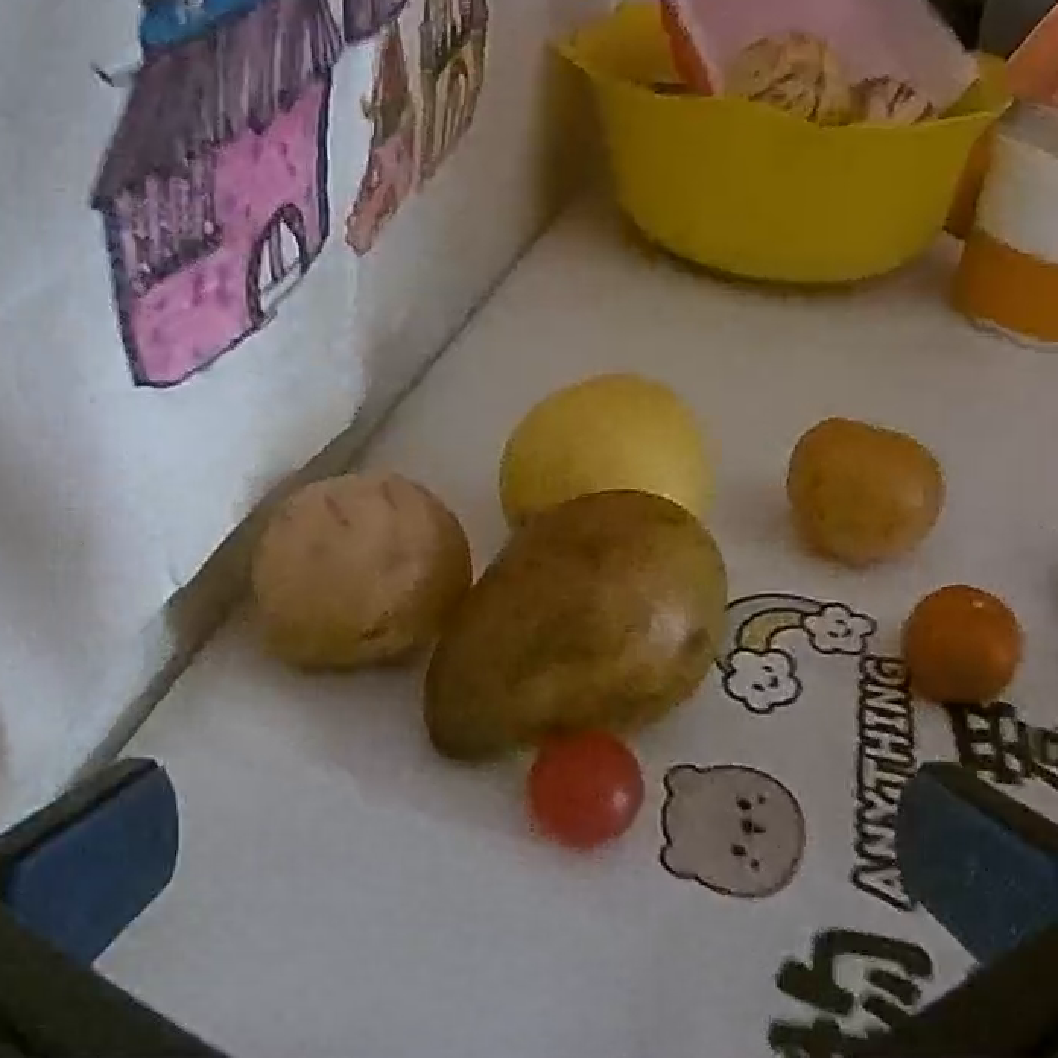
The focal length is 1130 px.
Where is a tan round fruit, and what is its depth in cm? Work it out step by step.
Pixel: (362, 564)
Edge pixels: (253, 584), (469, 556)
Size in the image = √((469 − 253)² + (584 − 556)²) = 218 px
Actual size ≈ 4.8 cm
Distance from the camera = focal length × actual size ÷ size in the image = 1130 × 4.8 ÷ 218 = 24.9 cm
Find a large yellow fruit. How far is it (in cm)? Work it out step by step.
Pixel: (616, 433)
Edge pixels: (503, 453), (705, 444)
Size in the image = √((705 − 503)² + (453 − 444)²) = 202 px
Actual size ≈ 5.4 cm
Distance from the camera = focal length × actual size ÷ size in the image = 1130 × 5.4 ÷ 202 = 30.2 cm
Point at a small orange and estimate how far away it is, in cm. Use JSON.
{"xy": [962, 646], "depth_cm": 27.1}
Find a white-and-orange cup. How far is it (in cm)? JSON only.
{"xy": [1055, 213], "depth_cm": 46.2}
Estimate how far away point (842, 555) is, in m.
0.323
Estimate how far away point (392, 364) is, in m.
0.363
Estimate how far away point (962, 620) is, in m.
0.273
